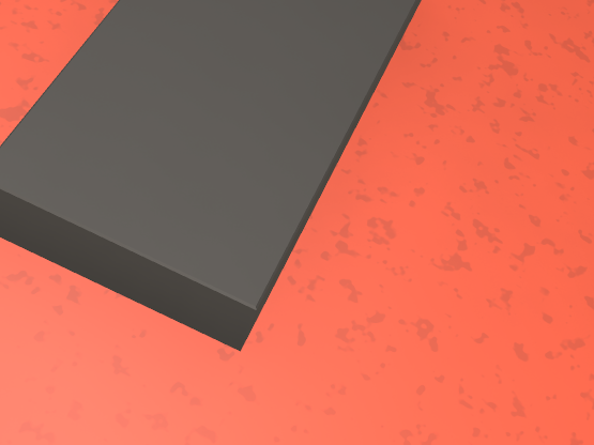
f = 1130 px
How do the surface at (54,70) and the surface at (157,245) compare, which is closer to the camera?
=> surface at (157,245)
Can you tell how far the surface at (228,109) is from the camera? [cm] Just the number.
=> 43.2
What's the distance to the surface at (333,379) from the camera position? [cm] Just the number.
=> 40.7
